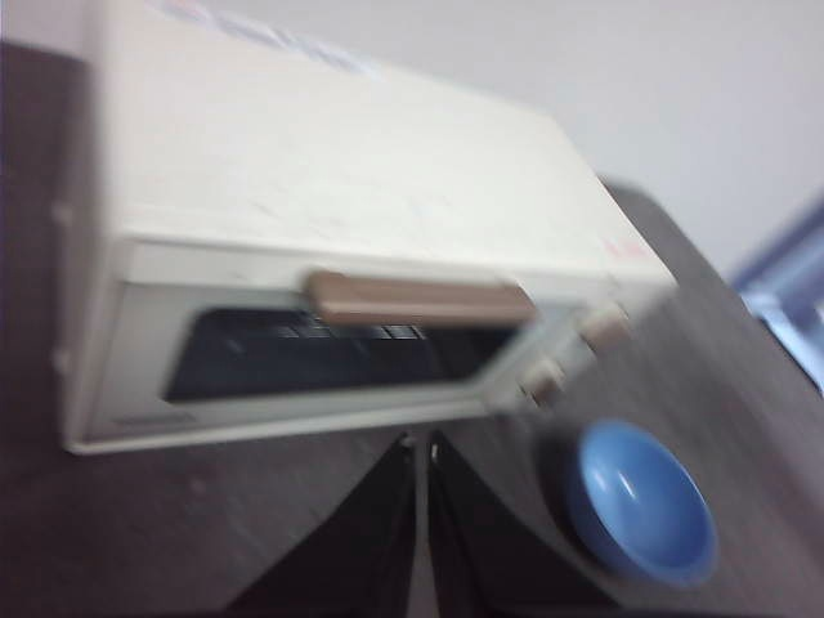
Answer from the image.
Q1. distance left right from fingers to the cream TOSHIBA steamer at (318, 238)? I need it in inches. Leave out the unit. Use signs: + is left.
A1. 1.9

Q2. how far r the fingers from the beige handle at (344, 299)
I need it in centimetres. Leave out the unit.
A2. 15.2

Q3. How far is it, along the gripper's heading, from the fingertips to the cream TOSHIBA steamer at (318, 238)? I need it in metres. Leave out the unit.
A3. 0.155

